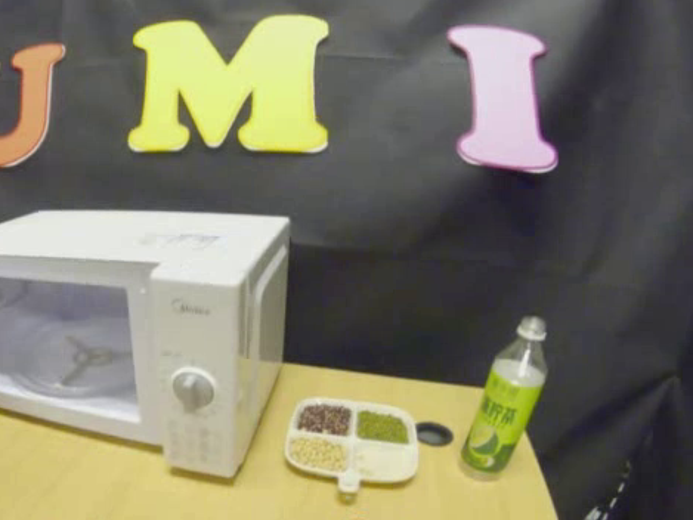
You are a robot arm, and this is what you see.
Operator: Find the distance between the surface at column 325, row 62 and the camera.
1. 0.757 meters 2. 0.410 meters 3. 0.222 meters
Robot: 1.
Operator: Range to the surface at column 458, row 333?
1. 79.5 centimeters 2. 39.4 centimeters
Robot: 1.
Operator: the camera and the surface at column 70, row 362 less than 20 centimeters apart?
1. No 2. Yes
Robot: 1.
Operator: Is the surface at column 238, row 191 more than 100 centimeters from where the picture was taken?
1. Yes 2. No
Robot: 2.
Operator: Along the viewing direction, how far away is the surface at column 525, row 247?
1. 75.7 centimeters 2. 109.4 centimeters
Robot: 1.
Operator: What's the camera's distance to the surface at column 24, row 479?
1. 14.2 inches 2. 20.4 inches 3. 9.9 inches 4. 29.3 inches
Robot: 1.
